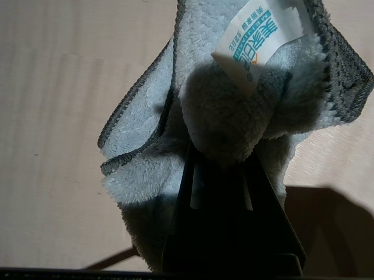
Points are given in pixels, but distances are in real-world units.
> Q: distance between the point at (61, 16) and the point at (30, 35)? Answer in a sentence.
The real-world distance between the point at (61, 16) and the point at (30, 35) is approximately 3.0 cm.
> Give the depth of the point at (72, 21) relative to the camera. Answer in a sentence.
From where the picture was taken, the point at (72, 21) is about 19.1 cm away.
> Depth estimate for the point at (30, 35), please. Answer in a sentence.
From the lens, the point at (30, 35) is about 20.0 cm away.
> Can you tell how far the point at (61, 16) is from the camera? Tell me briefly.
The point at (61, 16) is at a depth of 19.3 cm.
> 29 cm — is the point at (66, 80) closer than that to the camera?
Yes
> Could you figure out which of the point at (369, 26) and the point at (37, 71) is farther away? Answer in a sentence.
Comparing how far the point at (369, 26) and the point at (37, 71) are from the camera, the farther is the point at (37, 71).
> Tell me how far it is between the point at (369, 26) and the point at (66, 80). Answer in a sentence.
The point at (369, 26) and the point at (66, 80) are 20.8 cm apart.
